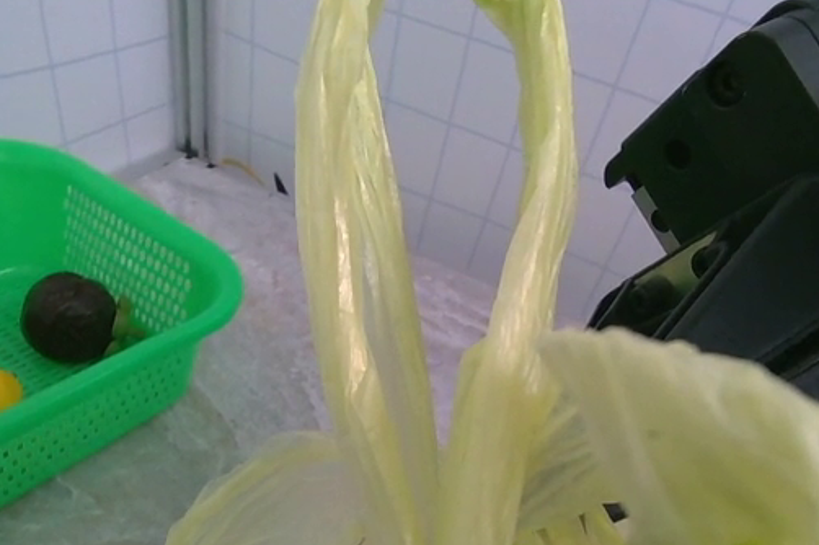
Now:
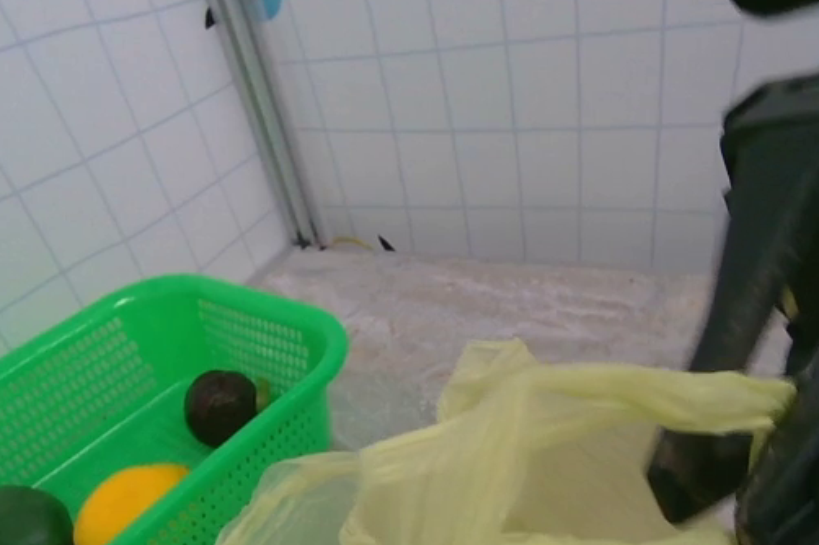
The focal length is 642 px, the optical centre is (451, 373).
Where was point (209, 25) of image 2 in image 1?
out of view
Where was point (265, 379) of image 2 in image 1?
[127, 298]
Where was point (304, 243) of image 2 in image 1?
[190, 153]
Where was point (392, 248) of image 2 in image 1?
[285, 191]
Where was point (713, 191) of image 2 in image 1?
[607, 247]
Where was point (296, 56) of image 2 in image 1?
out of view
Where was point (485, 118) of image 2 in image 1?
[424, 100]
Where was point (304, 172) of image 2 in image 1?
[214, 77]
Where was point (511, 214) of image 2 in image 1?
[418, 201]
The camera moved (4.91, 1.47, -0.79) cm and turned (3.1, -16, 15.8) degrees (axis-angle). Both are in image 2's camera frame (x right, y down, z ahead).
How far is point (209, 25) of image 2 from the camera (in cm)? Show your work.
Same point in image 1: out of view, so can't triangulate
Depth ≈ 68.0 cm
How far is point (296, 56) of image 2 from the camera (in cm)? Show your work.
Same point in image 1: out of view, so can't triangulate
Depth ≈ 71.1 cm
